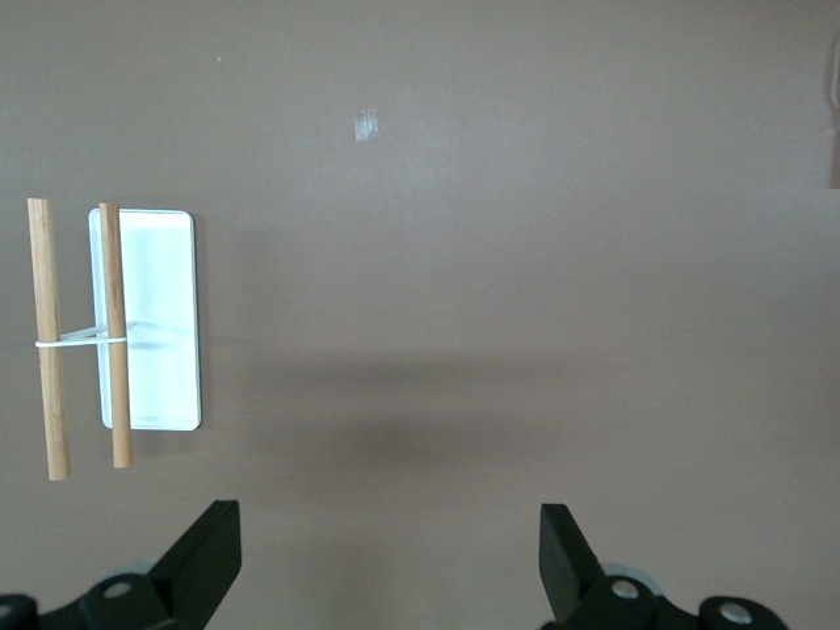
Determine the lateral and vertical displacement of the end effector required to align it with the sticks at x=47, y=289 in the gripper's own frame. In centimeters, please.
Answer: Move the gripper 30.2 cm left and 6.6 cm up.
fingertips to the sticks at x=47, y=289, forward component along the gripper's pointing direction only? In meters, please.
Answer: That'd be 0.259 m.
